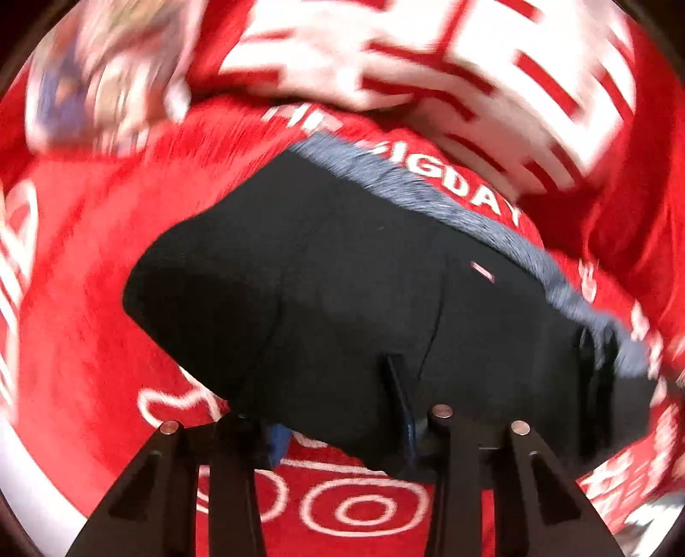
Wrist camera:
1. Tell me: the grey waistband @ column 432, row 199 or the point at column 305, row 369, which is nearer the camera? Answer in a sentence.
In the comparison between the grey waistband @ column 432, row 199 and the point at column 305, row 369, the closer to the camera is the point at column 305, row 369.
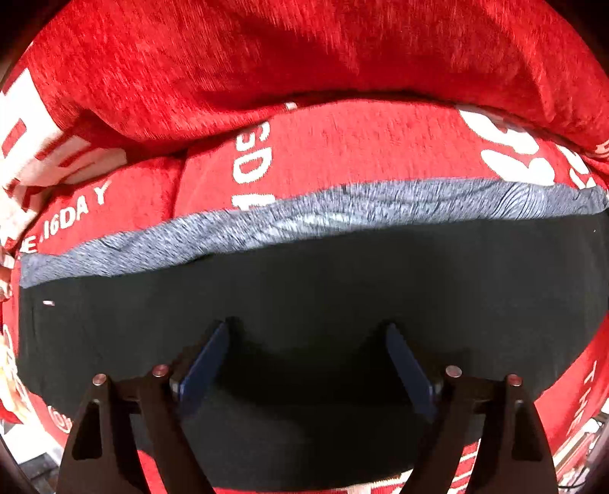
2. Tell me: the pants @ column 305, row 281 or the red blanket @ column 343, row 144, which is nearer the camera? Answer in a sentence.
In the comparison between the pants @ column 305, row 281 and the red blanket @ column 343, row 144, the closer to the camera is the pants.
